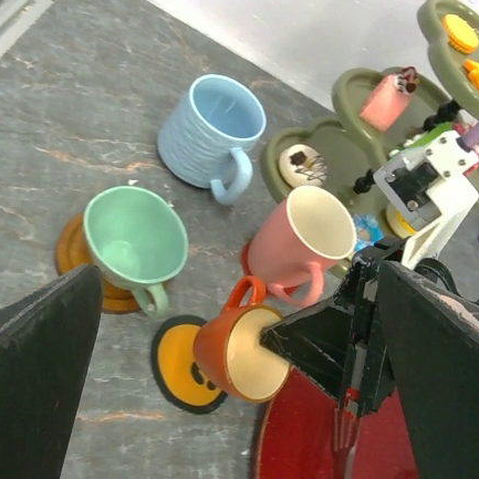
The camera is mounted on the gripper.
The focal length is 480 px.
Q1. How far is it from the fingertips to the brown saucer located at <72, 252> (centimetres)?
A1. Estimated at 32 cm.

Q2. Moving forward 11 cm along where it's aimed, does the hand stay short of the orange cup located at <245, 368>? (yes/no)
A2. No.

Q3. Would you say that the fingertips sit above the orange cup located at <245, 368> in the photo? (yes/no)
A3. Yes.

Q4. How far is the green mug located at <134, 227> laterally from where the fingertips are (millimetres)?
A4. I'd say 99 mm to the left.

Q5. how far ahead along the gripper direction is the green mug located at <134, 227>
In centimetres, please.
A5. Around 20 cm to go.

